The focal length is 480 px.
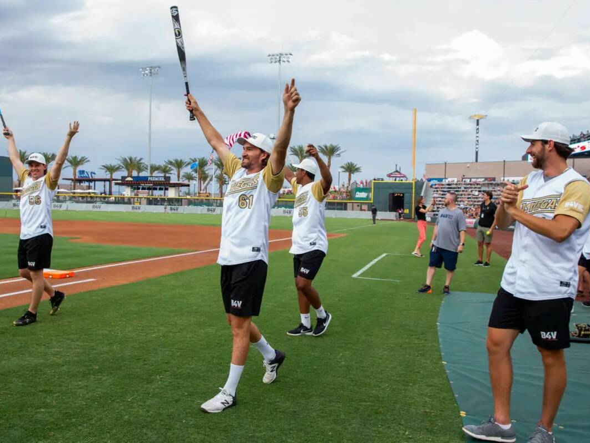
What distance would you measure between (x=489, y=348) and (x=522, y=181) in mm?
1368

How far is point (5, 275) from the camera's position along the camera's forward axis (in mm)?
10800

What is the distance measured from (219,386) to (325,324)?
2.38 m

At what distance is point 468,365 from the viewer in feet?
17.7

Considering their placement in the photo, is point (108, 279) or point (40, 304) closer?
point (40, 304)

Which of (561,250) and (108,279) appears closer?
(561,250)

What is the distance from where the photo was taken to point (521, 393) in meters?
4.63

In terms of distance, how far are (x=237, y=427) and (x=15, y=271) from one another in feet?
32.4

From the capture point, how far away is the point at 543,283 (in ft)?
11.1

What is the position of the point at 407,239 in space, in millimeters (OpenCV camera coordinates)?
(6060, 945, 26031)

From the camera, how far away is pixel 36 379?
4.52m

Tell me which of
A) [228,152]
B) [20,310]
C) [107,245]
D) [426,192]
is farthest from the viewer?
[426,192]

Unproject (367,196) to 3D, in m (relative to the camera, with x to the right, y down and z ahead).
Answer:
(9.89, -3.38, 66.01)

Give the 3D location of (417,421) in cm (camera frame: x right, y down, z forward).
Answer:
(99, 162, 390)

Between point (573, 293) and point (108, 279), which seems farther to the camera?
point (108, 279)

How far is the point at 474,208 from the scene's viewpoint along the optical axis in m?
54.6

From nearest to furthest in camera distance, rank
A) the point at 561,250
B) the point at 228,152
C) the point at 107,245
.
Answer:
1. the point at 561,250
2. the point at 228,152
3. the point at 107,245

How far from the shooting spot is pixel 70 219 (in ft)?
118

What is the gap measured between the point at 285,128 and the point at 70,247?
15.2 m

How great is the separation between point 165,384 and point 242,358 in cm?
92

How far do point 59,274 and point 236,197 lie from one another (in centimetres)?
756

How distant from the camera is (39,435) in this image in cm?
345

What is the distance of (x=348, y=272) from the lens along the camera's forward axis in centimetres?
1252
